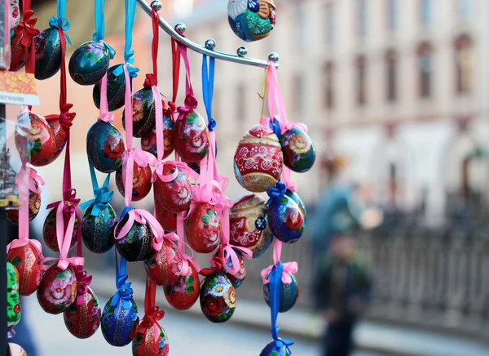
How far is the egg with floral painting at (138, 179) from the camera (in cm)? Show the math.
Endpoints: (134, 162), (134, 201)
True span ≈ 7.1 cm
Span in the image = 201 − 162 = 39 px
Focal length ≈ 670 px
Distance from the camera = focal length × true span ÷ span in the image = 670 × 7.1 ÷ 39 = 122.0 cm
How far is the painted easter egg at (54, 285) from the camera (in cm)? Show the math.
Endpoints: (56, 262), (55, 314)
True span ≈ 8.9 cm
Span in the image = √((56 − 55)² + (314 − 262)²) = 52 px
Distance from the camera = focal length × true span ÷ span in the image = 670 × 8.9 ÷ 52 = 114.7 cm
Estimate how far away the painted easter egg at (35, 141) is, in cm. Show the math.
Endpoints: (35, 113), (35, 166)
True span ≈ 9.0 cm
Span in the image = 166 − 113 = 53 px
Distance from the camera = focal length × true span ÷ span in the image = 670 × 9.0 ÷ 53 = 113.8 cm
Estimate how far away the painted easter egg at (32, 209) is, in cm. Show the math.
Endpoints: (8, 220), (40, 194)
True span ≈ 7.3 cm
Span in the image = √((40 − 8)² + (220 − 194)²) = 41 px
Distance from the camera = focal length × true span ÷ span in the image = 670 × 7.3 ÷ 41 = 119.3 cm
